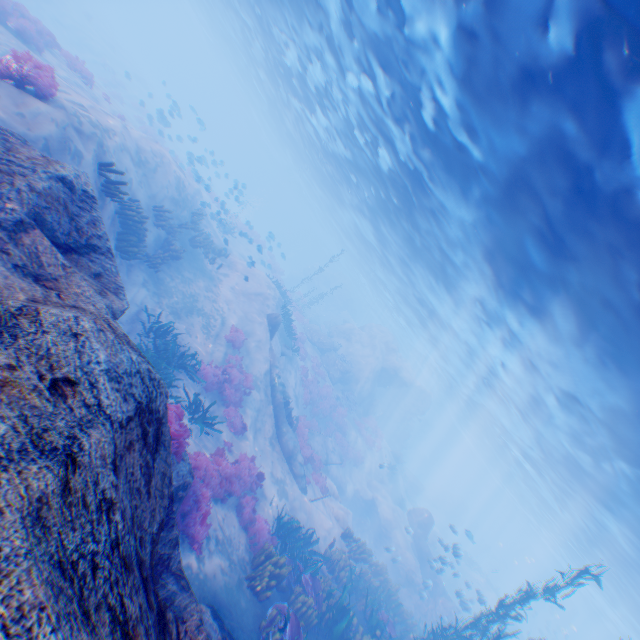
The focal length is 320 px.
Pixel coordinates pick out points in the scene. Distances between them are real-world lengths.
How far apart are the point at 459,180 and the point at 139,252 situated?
41.2ft

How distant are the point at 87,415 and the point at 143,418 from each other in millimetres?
668

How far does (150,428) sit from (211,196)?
33.9 metres

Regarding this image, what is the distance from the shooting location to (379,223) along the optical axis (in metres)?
26.2

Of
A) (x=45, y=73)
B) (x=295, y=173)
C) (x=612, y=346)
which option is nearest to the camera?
(x=45, y=73)

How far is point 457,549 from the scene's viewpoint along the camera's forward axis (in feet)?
52.2

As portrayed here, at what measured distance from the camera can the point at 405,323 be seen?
45.5 meters

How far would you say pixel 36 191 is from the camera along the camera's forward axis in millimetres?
4480

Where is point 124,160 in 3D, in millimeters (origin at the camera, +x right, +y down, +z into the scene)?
(-7188, -5864, 11766)

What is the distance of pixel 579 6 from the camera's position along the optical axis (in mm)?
5609

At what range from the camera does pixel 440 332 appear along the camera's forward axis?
96.7 feet

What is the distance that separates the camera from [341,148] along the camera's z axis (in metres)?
23.5

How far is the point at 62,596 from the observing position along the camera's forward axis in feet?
5.31

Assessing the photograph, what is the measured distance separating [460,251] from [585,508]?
20.4 m

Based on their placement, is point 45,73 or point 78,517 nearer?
point 78,517

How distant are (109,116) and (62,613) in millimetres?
15444

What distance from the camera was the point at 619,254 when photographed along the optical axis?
25.6 ft

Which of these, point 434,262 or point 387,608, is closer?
point 387,608

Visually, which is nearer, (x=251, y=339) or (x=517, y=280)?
(x=517, y=280)

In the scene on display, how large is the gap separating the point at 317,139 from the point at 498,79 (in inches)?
915

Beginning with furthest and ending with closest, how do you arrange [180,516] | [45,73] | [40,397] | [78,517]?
[45,73] → [180,516] → [40,397] → [78,517]

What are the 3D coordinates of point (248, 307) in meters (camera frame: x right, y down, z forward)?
(-4.35, -0.76, 19.47)

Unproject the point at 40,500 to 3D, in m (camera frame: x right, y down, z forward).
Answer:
(-1.57, 1.02, 1.80)
